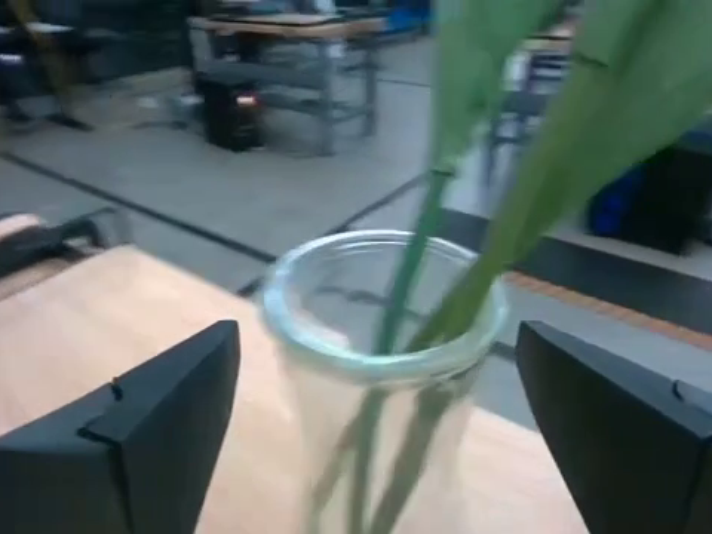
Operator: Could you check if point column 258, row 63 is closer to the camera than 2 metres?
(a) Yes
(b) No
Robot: (b)
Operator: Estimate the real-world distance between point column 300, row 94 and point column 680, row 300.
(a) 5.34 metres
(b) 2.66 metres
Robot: (b)
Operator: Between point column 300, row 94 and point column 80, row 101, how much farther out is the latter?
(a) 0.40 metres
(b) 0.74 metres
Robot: (b)
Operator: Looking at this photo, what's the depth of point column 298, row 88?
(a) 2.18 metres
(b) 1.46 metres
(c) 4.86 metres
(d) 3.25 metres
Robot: (d)
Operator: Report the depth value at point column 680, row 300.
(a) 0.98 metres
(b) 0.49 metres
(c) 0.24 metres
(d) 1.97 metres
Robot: (d)
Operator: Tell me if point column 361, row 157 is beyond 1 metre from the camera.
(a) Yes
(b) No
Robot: (a)
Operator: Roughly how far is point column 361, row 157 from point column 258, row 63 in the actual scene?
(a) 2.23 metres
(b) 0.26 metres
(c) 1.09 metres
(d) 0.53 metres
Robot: (c)
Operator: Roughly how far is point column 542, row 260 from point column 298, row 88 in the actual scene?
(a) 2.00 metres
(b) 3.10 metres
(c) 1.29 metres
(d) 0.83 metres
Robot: (a)
